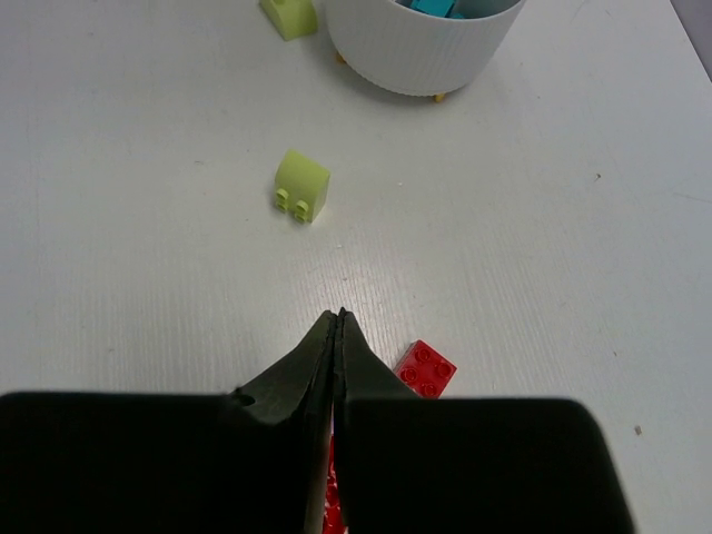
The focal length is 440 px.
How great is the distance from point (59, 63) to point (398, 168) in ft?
0.90

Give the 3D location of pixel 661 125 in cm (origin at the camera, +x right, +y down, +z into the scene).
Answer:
(28.5, -13.9, 40.2)

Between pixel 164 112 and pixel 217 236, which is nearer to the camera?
pixel 217 236

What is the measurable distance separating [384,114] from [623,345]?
26.2cm

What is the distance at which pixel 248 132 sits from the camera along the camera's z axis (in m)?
0.34

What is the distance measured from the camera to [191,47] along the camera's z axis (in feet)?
1.16

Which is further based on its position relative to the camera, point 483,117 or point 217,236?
point 483,117

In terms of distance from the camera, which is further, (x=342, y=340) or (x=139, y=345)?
(x=139, y=345)

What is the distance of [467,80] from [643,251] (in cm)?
20.3

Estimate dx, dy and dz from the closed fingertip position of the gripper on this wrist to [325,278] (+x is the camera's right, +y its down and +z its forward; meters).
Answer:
(-0.016, -0.013, 0.162)

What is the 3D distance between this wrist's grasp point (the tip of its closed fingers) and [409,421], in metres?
0.12

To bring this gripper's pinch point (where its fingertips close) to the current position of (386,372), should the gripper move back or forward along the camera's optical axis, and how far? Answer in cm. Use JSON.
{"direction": "back", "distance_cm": 5.5}

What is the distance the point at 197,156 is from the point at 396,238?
0.16 metres

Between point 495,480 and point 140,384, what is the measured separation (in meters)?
0.29

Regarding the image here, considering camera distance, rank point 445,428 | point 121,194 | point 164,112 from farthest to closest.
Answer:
point 164,112 > point 121,194 > point 445,428

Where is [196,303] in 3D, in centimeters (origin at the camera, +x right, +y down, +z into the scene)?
(-10.8, 2.0, 29.3)

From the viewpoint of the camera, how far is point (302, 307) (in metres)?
0.30

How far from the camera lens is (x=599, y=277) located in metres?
0.34

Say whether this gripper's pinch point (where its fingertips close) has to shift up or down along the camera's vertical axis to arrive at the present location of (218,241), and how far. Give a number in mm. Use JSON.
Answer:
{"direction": "up", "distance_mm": 39}

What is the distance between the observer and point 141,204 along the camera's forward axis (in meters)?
0.31

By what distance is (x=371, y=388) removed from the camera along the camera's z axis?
8.3 centimetres

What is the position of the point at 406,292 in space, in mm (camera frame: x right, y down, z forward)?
(36, 13, 317)

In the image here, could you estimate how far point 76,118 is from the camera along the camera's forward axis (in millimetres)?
319

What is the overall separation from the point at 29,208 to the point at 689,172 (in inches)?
21.11

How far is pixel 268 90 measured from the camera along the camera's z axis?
351mm

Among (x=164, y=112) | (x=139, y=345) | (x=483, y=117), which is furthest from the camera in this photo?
(x=483, y=117)

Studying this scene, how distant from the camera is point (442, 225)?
0.34 m
